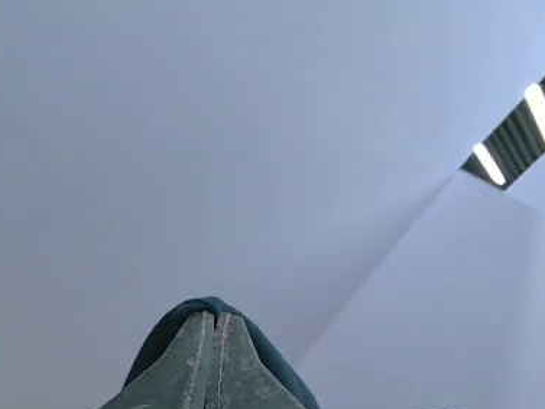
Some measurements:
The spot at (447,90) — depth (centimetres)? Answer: 88.9 centimetres
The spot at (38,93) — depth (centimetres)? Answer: 57.9 centimetres
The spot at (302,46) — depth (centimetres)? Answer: 71.6 centimetres
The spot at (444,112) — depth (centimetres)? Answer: 91.1 centimetres
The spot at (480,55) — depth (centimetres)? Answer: 88.9 centimetres
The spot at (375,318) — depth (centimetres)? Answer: 104.7 centimetres
